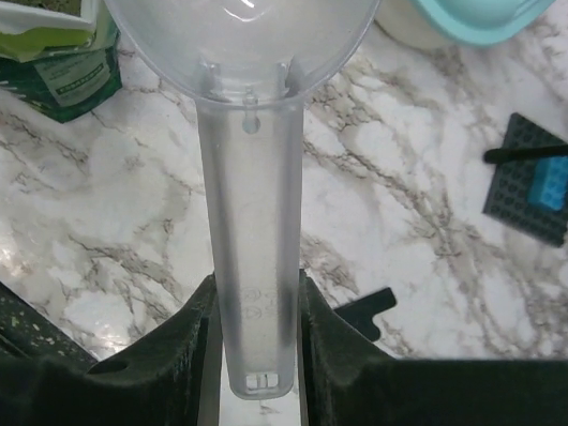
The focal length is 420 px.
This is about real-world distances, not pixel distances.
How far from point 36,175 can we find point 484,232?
46.6 centimetres

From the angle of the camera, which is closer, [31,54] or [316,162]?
[31,54]

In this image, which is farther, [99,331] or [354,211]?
[354,211]

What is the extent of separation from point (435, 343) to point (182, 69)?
1.505 feet

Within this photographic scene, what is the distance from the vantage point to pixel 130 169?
0.362 metres

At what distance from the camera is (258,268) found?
11.3 cm

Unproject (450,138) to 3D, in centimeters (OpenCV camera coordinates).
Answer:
(18.7, -8.4, 47.7)

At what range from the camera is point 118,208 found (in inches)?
14.11

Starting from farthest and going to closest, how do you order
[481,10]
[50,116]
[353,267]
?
[353,267], [481,10], [50,116]

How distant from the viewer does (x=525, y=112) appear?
0.516 meters

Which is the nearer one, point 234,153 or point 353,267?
point 234,153

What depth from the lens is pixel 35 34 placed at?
0.165 metres

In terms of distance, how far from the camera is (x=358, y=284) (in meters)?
0.435

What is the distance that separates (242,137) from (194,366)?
5.0cm

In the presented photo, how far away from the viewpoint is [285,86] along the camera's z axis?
9.3 centimetres

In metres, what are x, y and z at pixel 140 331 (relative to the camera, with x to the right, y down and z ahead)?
(-0.125, 0.104, 0.363)

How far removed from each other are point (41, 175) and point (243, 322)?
292 millimetres

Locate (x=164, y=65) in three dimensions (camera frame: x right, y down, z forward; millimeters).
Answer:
(-25, -31, 89)

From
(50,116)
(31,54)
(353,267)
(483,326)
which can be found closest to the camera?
(31,54)

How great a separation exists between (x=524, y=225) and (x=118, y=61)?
18.62 inches

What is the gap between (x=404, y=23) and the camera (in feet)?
1.313

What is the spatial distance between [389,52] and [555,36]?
0.817ft

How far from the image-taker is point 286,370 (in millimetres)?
138
